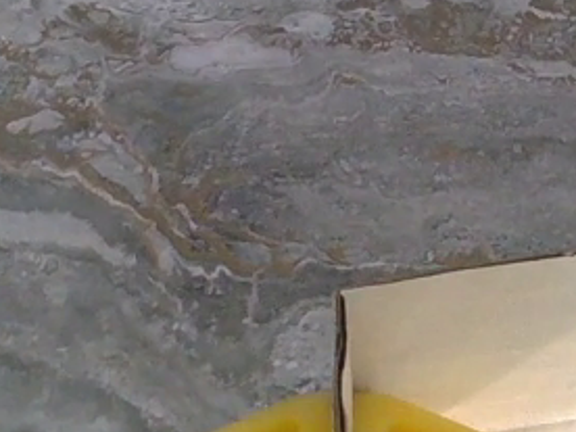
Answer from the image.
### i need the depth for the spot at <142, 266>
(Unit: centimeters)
About 22.6 cm from the camera.

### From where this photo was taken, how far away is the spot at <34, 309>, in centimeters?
About 21.9 cm from the camera.

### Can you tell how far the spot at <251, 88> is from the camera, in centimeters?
Its depth is about 25.9 cm.

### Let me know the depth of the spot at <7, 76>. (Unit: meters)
That's 0.259 m.

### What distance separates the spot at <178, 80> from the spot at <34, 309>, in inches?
They're about 3.3 in apart.

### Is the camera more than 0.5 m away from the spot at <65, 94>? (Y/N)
N

